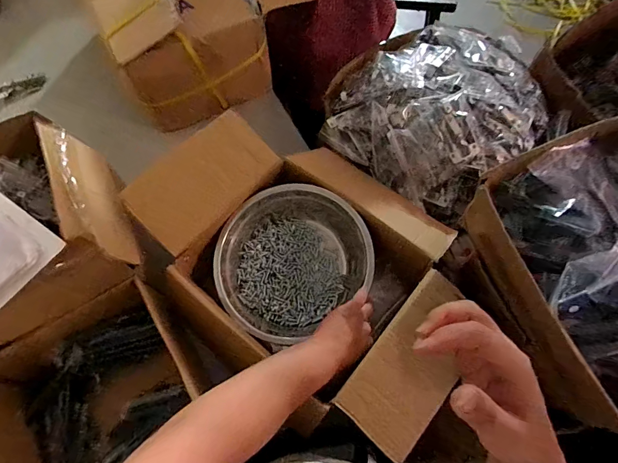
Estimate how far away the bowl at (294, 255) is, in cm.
61.3
